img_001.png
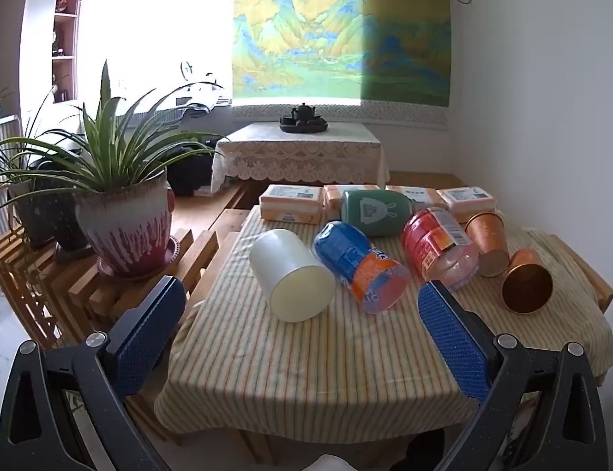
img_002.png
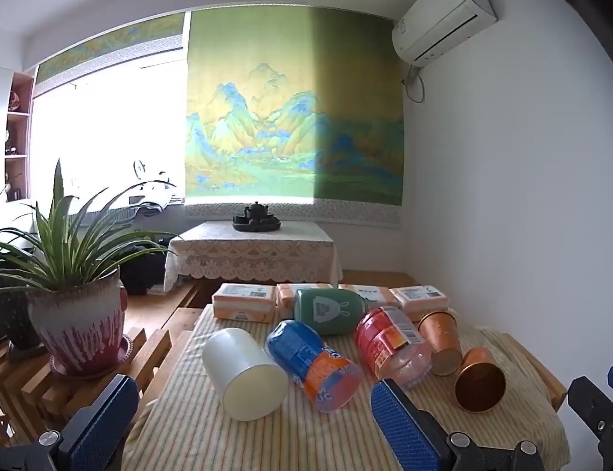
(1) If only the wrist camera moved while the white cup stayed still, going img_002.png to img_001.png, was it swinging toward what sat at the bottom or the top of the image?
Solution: the bottom
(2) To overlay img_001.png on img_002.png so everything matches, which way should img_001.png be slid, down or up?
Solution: down
